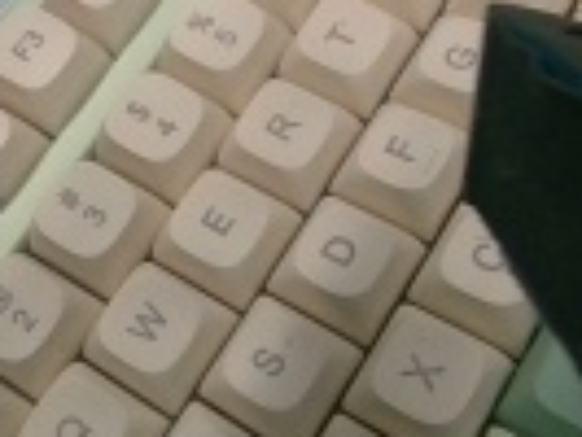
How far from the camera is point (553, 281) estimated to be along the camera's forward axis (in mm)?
97

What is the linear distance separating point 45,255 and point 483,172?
2.87 inches

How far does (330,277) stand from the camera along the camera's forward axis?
0.141 meters

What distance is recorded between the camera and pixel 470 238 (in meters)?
0.140

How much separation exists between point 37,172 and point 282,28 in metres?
0.048

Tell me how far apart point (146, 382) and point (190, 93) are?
47mm

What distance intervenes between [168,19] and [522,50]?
8.4cm

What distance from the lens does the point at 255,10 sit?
158 millimetres

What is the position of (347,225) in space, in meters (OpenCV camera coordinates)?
(0.008, 0.001, 0.144)

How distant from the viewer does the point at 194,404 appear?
0.140 metres

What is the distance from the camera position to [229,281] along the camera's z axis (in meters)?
0.145

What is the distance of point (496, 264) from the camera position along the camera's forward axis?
0.138 metres

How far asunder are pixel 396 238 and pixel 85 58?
0.062 m

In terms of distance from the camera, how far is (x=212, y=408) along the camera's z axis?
139 mm

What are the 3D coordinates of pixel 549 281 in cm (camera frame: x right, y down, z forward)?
(2.5, 0.6, 9.8)

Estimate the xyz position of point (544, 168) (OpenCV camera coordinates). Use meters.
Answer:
(0.025, -0.005, 0.097)

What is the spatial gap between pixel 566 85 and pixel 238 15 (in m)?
0.078

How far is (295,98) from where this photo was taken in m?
0.153
